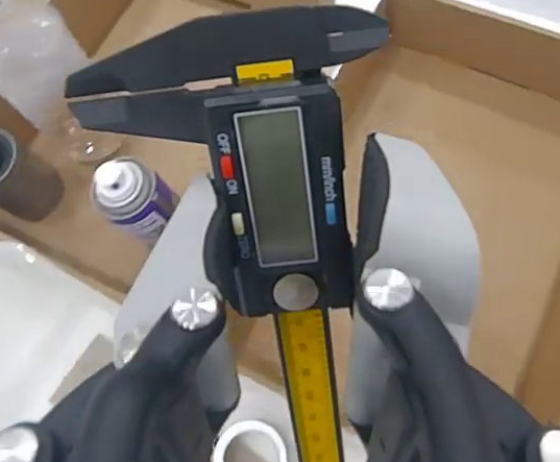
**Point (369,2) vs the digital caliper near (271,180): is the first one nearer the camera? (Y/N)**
N

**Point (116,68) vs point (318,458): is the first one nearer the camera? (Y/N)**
Y

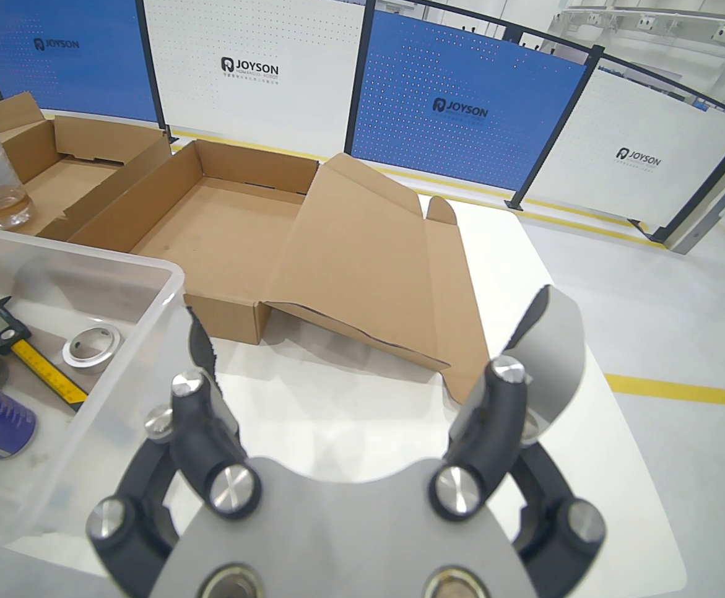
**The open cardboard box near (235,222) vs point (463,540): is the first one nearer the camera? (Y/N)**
N

